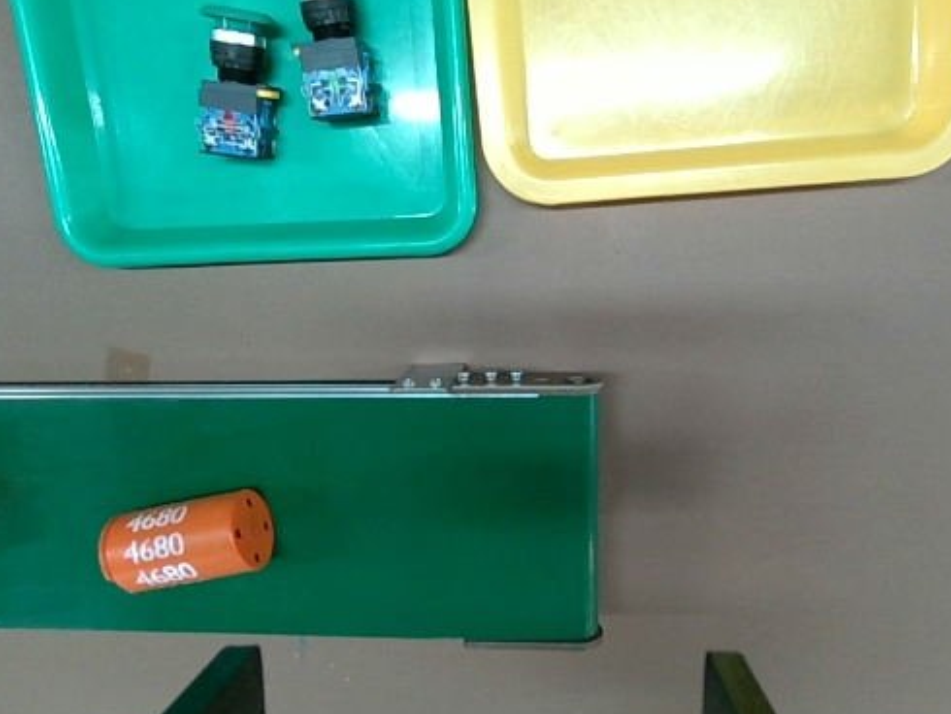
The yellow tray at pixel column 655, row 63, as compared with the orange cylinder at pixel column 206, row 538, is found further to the right in the image.
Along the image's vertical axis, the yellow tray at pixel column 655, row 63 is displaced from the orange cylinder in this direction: up.
